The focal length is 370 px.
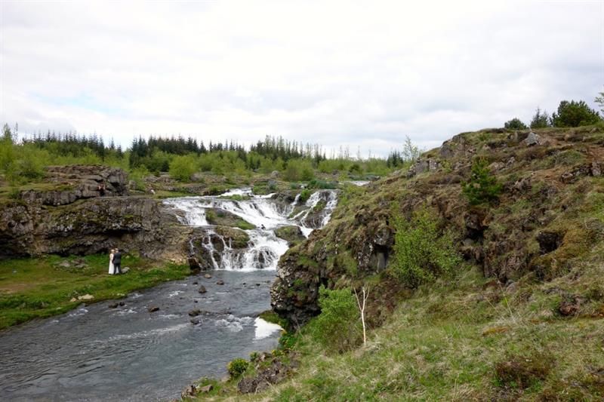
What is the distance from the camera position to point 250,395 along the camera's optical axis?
13.2 metres

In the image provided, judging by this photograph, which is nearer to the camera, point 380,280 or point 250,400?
point 250,400

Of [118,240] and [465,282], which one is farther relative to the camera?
[118,240]

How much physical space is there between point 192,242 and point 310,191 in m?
29.7

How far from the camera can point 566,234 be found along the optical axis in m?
13.6

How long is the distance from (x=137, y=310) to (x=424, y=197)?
83.7 ft

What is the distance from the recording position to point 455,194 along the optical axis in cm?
2230

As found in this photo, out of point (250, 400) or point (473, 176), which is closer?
point (250, 400)

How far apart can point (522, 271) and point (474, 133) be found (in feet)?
75.9

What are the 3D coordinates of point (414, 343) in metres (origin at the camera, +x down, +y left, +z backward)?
(4.33, -3.43, -11.14)

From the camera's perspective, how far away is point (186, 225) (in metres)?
56.0

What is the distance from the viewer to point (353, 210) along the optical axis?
3008cm

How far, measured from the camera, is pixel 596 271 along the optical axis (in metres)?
11.1

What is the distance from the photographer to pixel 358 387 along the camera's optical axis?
9.66m

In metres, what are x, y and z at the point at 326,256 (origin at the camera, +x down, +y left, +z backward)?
(3.90, -1.74, -25.97)

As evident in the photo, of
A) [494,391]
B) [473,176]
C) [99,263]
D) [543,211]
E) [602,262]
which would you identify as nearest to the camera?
[494,391]

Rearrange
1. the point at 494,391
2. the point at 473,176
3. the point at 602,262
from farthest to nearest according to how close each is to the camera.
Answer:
the point at 473,176 → the point at 602,262 → the point at 494,391

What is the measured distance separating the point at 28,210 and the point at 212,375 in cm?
3648

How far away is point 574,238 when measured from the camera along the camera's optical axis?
1316cm

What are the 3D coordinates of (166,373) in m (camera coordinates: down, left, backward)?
(9.81, 7.69, -20.83)

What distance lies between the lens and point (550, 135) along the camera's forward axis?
26.6 metres

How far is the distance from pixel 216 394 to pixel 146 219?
36.4 m

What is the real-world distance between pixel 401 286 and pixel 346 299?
17.3 feet
